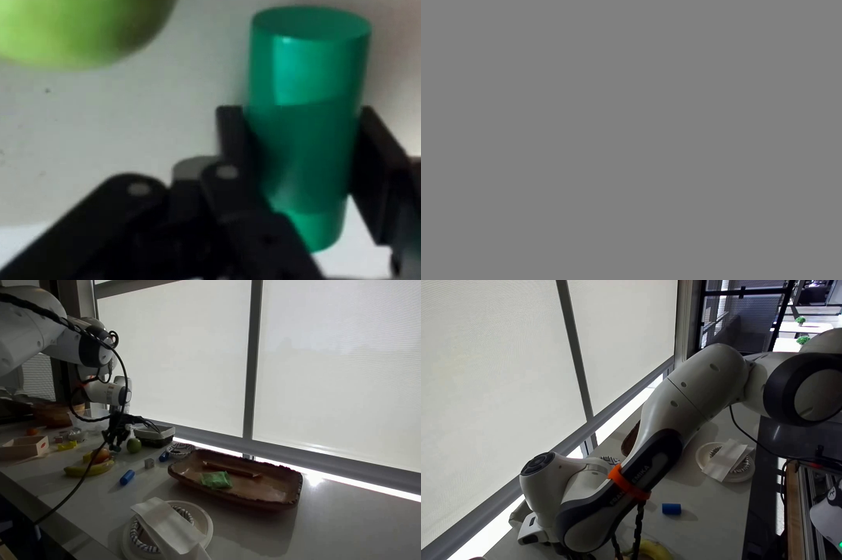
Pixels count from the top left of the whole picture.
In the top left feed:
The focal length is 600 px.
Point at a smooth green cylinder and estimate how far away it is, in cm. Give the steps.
Location: (307, 69)
Edge pixels: (246, 119), (355, 134)
Span in the image = √((355 − 246)² + (134 − 119)²) = 110 px
Actual span ≈ 2.7 cm
Distance = focal length × actual span ÷ span in the image = 600 × 2.7 ÷ 110 = 14.7 cm
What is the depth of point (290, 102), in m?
0.14
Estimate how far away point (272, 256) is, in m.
0.09
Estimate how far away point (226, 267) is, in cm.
9.9
